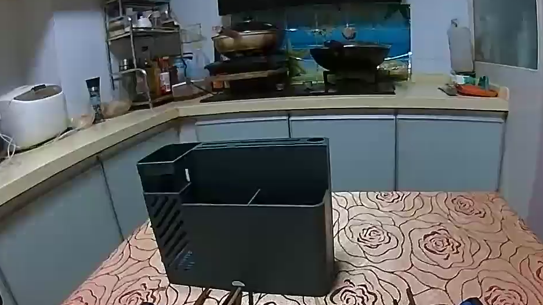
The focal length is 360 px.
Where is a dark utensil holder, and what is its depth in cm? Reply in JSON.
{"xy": [241, 211], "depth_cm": 36.6}
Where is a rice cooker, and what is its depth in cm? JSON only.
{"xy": [31, 115], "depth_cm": 87.5}
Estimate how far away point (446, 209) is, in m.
0.581
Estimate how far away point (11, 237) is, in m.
0.587
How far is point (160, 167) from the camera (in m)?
0.363
